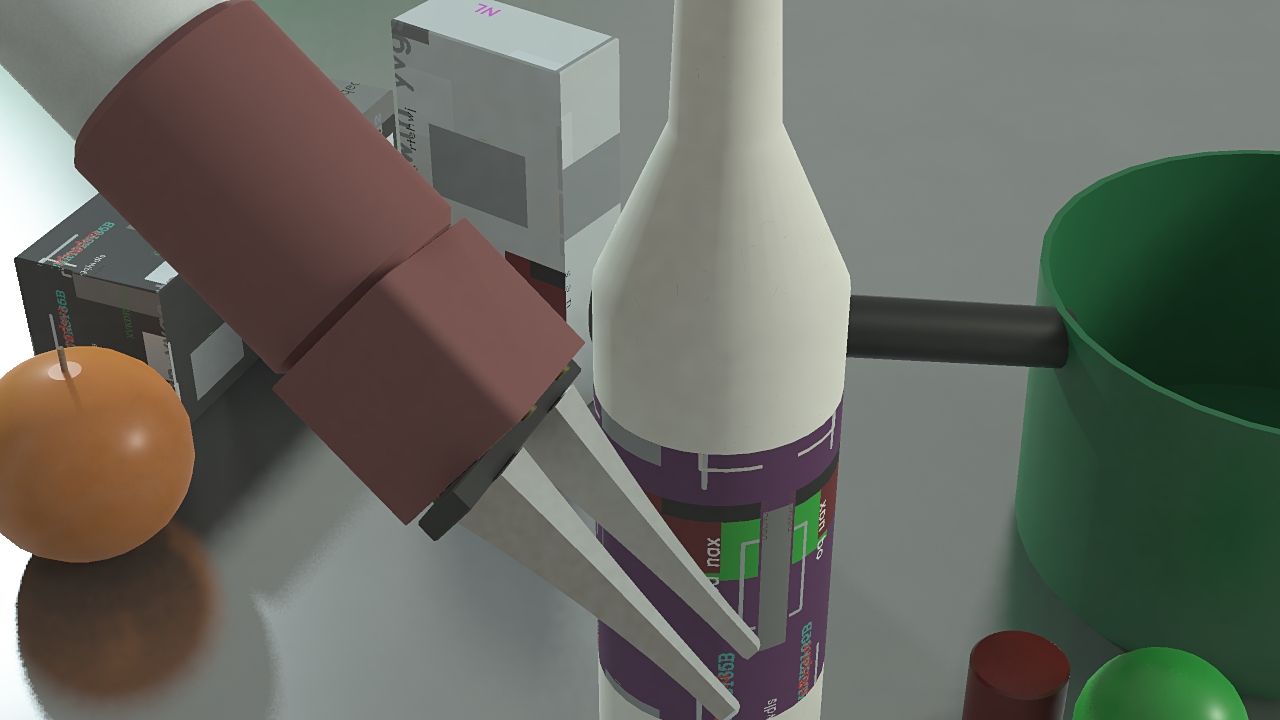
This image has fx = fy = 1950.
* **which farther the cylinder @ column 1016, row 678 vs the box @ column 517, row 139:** the box
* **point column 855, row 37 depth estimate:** 1139 mm
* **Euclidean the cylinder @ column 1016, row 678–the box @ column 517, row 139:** 283 mm
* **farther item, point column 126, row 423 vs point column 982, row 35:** point column 982, row 35
